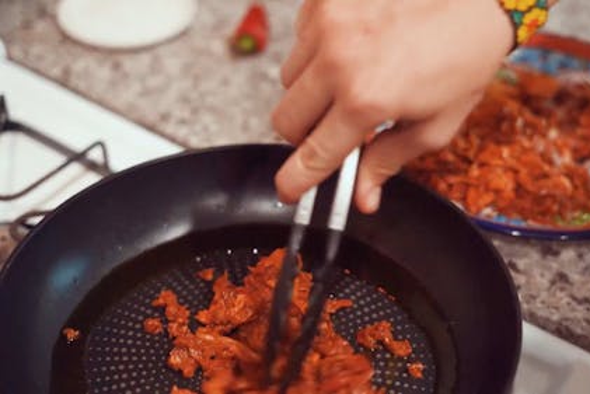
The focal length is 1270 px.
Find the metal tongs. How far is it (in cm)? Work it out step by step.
Location: (320, 272)
Edges: (269, 382), (387, 121)
Span in the image = √((387 − 269)² + (382 − 121)²) = 286 px
Real span ≈ 18.0 cm
Depth = focal length × real span ÷ span in the image = 1270 × 18.0 ÷ 286 = 79.9 cm
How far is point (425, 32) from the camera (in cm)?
75.8
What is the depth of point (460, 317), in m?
0.893
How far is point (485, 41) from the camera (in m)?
0.787
